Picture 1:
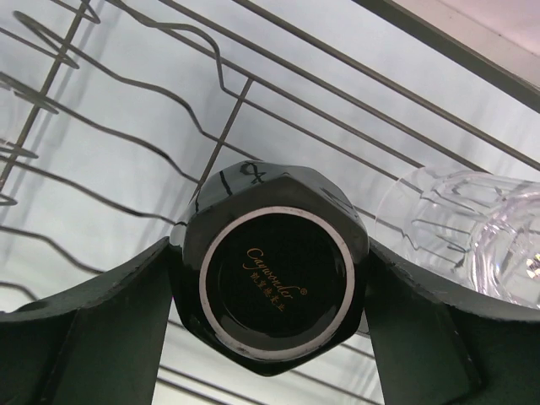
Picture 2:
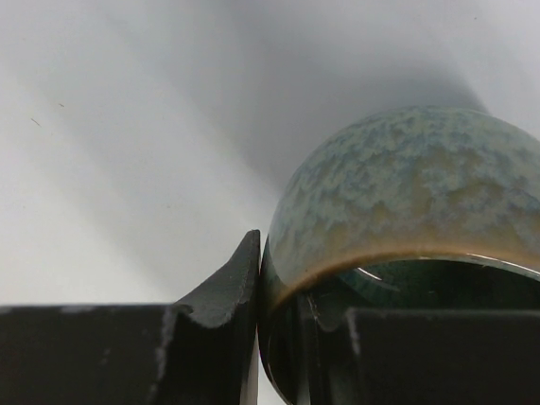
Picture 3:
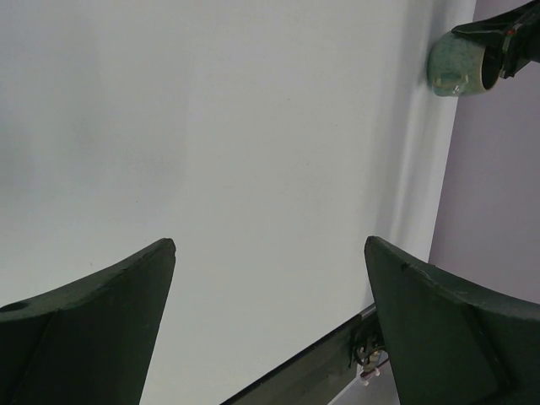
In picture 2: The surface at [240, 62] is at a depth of 15.0 centimeters.
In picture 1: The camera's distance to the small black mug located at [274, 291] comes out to 10.5 centimeters.
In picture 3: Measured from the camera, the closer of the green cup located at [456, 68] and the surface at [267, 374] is the surface at [267, 374].
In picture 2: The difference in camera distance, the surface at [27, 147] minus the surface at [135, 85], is 2.7 centimeters.
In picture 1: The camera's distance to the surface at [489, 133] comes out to 25.0 centimeters.
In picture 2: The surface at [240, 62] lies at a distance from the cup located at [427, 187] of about 9.8 centimeters.
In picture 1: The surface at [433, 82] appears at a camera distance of 24.2 centimeters.
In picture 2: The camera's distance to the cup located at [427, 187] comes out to 8.3 centimeters.
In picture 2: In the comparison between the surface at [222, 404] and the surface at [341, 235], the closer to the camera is the surface at [222, 404].
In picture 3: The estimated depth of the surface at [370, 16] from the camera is 38.5 centimeters.
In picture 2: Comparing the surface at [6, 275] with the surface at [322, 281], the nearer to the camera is the surface at [322, 281].
